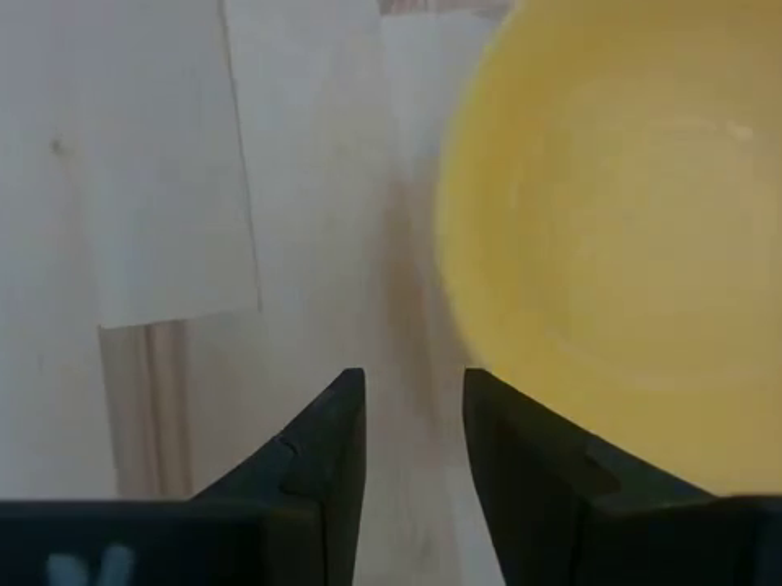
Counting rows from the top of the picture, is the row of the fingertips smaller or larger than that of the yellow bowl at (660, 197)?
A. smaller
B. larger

B. larger

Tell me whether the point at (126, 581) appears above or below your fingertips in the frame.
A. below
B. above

A. below

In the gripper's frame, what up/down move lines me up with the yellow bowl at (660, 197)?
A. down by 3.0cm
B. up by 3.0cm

B. up by 3.0cm

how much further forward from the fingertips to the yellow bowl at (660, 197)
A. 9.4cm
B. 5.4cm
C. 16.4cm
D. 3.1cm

B. 5.4cm

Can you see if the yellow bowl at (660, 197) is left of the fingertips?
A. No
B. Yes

A. No

